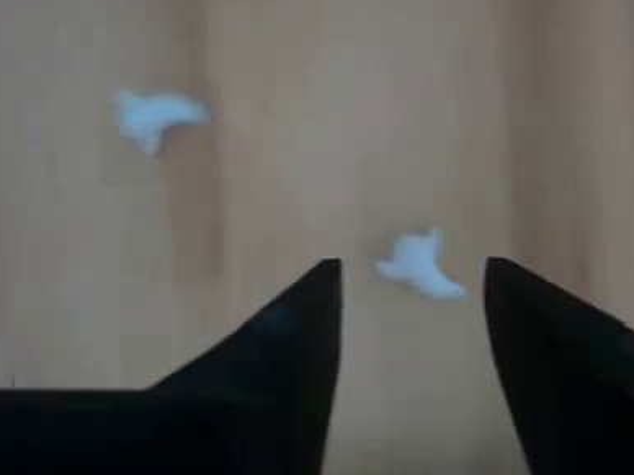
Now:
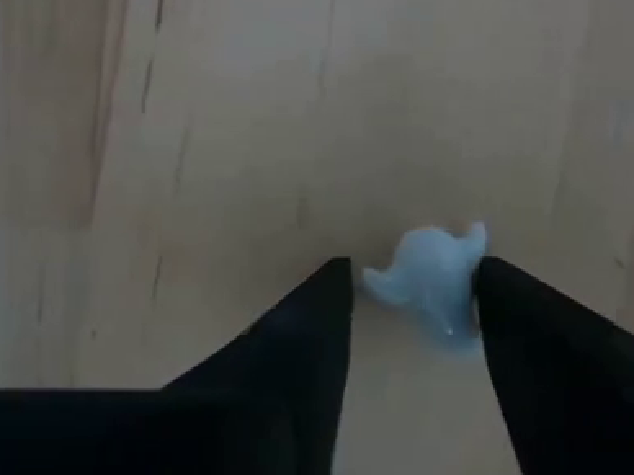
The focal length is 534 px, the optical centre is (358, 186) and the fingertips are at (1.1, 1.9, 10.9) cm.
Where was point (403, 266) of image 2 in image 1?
[400, 258]
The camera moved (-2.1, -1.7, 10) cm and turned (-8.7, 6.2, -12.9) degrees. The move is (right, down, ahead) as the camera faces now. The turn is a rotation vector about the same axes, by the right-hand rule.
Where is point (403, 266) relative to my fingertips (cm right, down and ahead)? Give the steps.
In image 1: (400, 258)
Lens distortion: small
With the camera's turn undone = (400, 258) rotated by (8.7, -6.2, 12.9) degrees = (334, 178)
Disparity in y = 178 - 266 = -88 px
Pixels from centre = 178 - 186 = -8 px
Depth = (focal length × move down - pixels from centre × move ahead) / disparity = (534 × (-1.7) - (-8) × 10) / (-88) = (-907.8 - (-80)) / (-88) = -827.8 / (-88) = 9.4 cm
Right of the camera = (x - centre x) × depth / focal length = (403 - 358) × 9.4 / 534 = 0.8 cm
Down from the camera = (y - centre y) × depth / focal length = (266 - 186) × 9.4 / 534 = 1.4 cm
Offset = (right, down, depth) - fingertips = (0.8, 1.4, 9.4) - (1.1, 1.9, 10.9) = (-0.3, -0.5, -1.5) cm
Would closing now pinch that exact spot? yes
